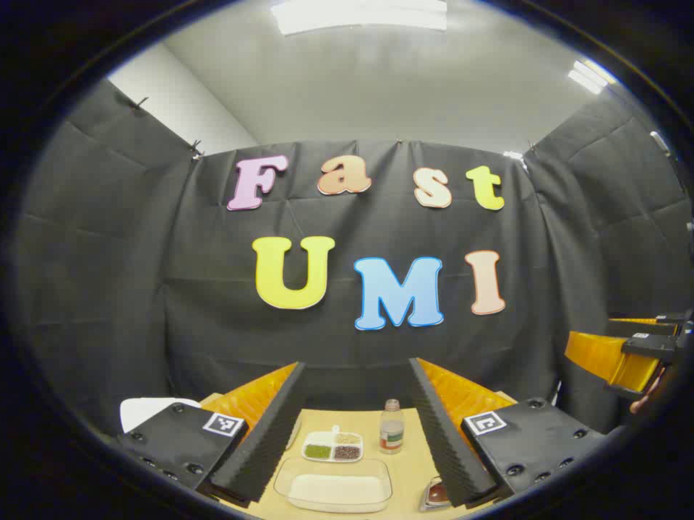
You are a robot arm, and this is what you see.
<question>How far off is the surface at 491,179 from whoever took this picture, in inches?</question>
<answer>33.2 in.</answer>
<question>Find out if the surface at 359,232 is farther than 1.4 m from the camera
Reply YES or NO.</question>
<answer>NO.</answer>
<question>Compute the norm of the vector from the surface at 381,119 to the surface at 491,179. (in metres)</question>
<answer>1.795 m.</answer>
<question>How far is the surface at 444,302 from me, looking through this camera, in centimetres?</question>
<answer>82.6 cm.</answer>
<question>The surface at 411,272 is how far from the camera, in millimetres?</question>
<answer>889 mm.</answer>
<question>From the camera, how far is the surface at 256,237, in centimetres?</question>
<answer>94.9 cm.</answer>
